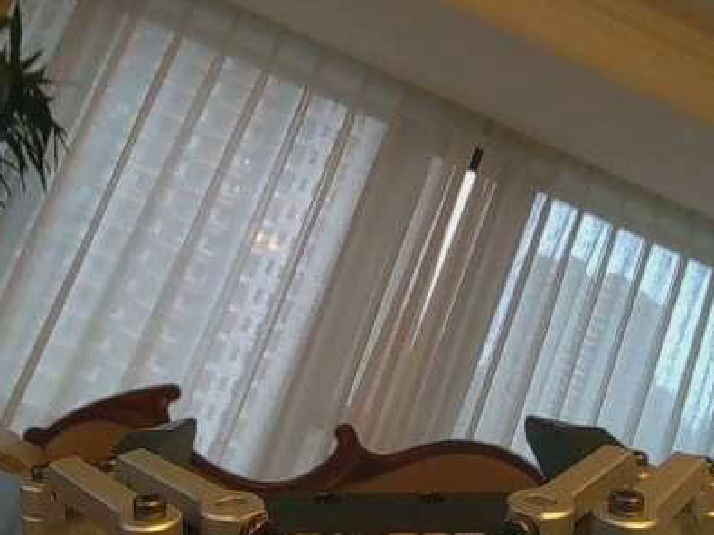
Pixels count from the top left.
| depth at the spot at (371,188) | 2.86 meters |
| the spot at (644,275) / the spot at (470,277) distance | 0.77 meters |
| depth of the spot at (8,179) | 2.54 meters |
| the spot at (371,188) → the spot at (342,42) length | 0.60 meters |
| the spot at (521,322) distance to camera | 2.94 meters |
